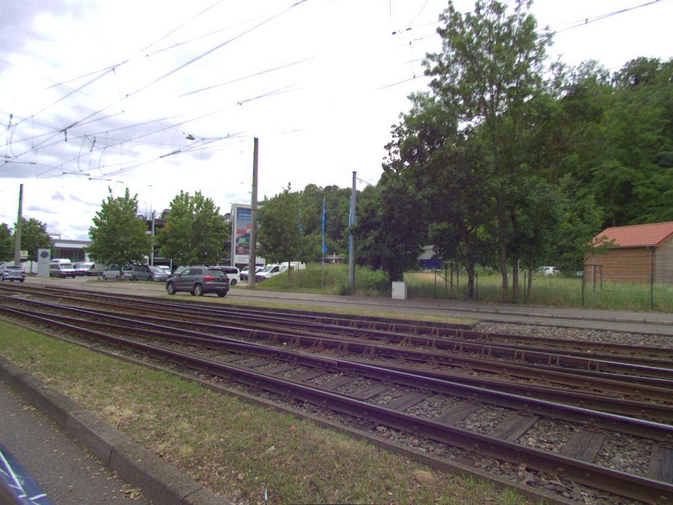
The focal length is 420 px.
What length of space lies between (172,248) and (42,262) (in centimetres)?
3108

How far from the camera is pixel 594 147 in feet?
65.8

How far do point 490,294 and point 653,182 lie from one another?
1698 inches

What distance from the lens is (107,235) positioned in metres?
42.9

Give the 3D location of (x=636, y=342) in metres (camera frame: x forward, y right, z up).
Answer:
(9.34, 6.68, -1.95)

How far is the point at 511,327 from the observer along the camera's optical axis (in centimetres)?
1125

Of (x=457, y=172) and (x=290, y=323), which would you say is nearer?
(x=290, y=323)

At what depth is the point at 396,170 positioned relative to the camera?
2292 centimetres

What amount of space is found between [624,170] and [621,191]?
598 cm

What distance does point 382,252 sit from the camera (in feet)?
80.5

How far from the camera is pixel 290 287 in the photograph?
31.2 metres

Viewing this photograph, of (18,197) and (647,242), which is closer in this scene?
(647,242)

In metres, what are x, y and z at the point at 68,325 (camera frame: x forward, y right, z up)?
(11.40, -7.26, -1.92)

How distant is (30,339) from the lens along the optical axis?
7.79m

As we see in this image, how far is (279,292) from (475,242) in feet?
45.2

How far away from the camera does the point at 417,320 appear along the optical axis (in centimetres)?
1210

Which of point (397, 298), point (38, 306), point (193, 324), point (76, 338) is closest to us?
point (76, 338)

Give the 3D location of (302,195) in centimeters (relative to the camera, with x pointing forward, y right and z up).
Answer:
(3119, -251, 408)

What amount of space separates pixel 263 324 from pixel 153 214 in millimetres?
54109

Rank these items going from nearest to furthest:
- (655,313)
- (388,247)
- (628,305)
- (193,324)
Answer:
(193,324)
(655,313)
(628,305)
(388,247)

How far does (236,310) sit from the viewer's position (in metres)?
14.7

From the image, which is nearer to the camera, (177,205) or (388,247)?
(388,247)

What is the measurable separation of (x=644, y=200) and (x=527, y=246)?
39.1m
